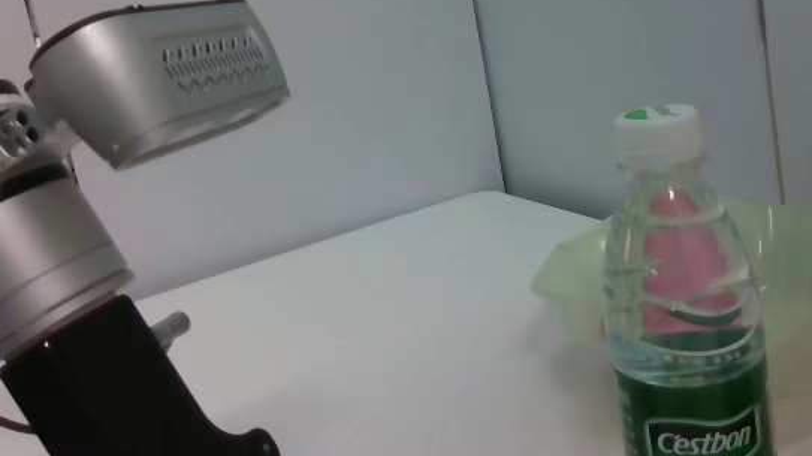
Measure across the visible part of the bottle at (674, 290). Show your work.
True size ≈ 5.7 cm
Edge pixels: (606, 297), (757, 283)
Size in pixels = √((757 − 606)² + (297 − 283)²) = 152 px
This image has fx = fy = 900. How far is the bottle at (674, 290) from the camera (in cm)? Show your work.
Depth = focal length × true size ÷ size in pixels = 900 × 5.7 ÷ 152 = 33.8 cm
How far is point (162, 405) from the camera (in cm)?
34.2
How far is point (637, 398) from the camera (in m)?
0.35
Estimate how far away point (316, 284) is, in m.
0.77
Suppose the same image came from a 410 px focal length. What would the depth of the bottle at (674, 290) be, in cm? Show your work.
Depth = focal length × true size ÷ size in pixels = 410 × 5.7 ÷ 152 = 15.4 cm
